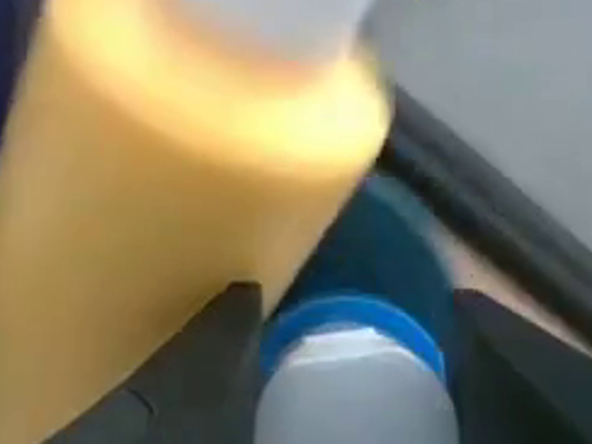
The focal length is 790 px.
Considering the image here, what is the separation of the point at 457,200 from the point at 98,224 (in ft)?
0.729

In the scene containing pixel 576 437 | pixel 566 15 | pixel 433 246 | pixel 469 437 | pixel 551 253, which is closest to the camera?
pixel 576 437

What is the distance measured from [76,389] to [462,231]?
0.706ft

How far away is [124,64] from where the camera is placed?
0.091m

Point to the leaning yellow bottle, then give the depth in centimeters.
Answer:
[139,205], 9.6 centimeters

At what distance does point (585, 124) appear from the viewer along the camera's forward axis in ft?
6.203

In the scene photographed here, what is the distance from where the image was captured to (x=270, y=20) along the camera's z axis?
9.4cm

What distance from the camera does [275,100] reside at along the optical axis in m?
0.098

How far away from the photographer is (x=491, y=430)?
3.38 inches

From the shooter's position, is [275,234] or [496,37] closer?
[275,234]

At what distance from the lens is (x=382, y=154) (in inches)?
11.91

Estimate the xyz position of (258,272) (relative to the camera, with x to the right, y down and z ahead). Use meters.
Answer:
(-0.005, 0.007, 0.106)

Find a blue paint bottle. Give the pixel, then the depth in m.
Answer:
(350,425), 0.096 m

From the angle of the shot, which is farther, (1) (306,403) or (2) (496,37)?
(2) (496,37)

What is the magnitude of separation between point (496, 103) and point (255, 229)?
1.756 metres

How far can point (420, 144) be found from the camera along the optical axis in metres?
0.304

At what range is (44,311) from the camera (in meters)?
0.108

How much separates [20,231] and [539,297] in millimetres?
246

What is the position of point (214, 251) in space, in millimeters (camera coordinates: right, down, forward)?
(-10, 4, 101)
